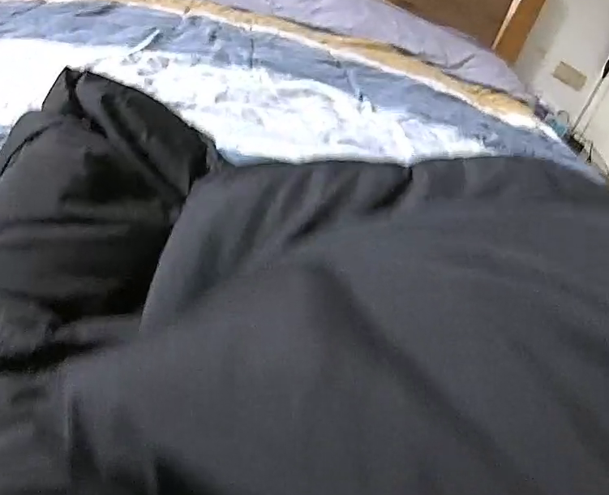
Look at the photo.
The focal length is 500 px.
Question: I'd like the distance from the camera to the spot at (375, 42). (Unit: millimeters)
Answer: Maybe 1285 mm.

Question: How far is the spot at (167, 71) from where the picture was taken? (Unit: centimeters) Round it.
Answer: 64 cm from the camera.

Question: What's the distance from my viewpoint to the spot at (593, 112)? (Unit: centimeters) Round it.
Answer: Around 194 cm.

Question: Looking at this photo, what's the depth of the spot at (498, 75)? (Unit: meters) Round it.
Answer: About 1.42 m.

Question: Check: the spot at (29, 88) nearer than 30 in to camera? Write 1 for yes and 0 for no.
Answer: 1

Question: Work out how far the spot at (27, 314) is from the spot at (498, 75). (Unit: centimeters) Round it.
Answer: 156 cm or so.

